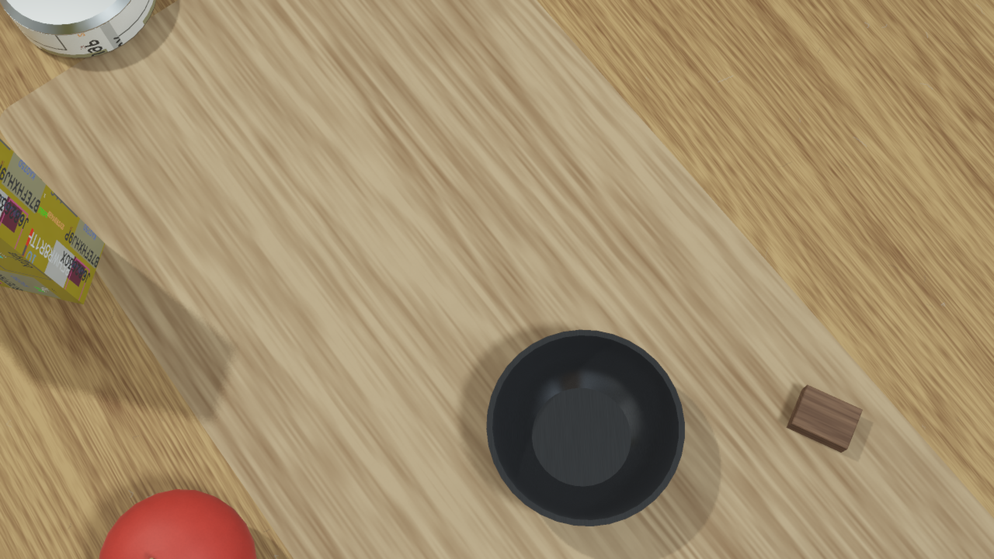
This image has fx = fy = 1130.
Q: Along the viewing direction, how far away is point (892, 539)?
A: 57.4 cm
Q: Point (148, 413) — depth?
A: 59.7 cm
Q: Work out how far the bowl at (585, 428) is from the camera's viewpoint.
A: 58.8 cm
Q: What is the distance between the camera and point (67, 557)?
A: 57.5 cm
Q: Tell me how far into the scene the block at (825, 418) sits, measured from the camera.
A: 58.0 cm
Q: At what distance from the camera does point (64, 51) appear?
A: 64.9 cm
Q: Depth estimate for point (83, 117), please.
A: 64.9 cm
